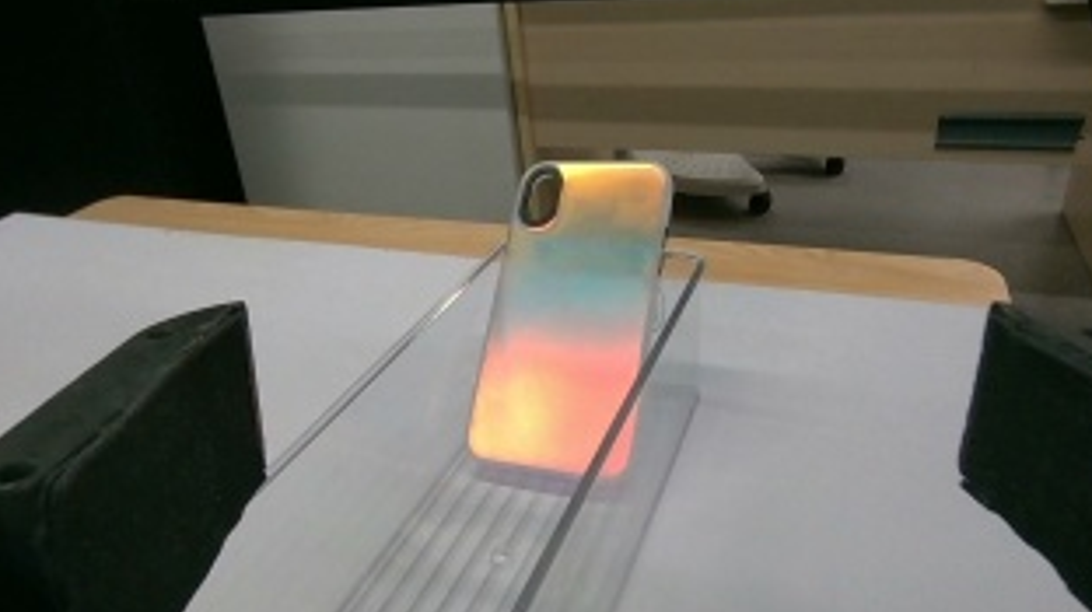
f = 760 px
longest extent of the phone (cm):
14.2
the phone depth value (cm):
34.5
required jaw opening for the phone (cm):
7.1
